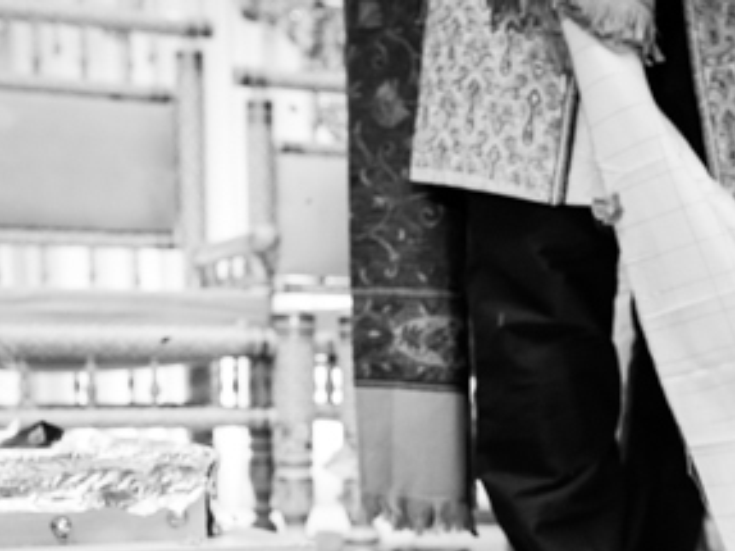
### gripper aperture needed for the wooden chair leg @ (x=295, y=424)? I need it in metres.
0.054 metres.

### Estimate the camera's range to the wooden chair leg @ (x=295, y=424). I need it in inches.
136.6 inches.

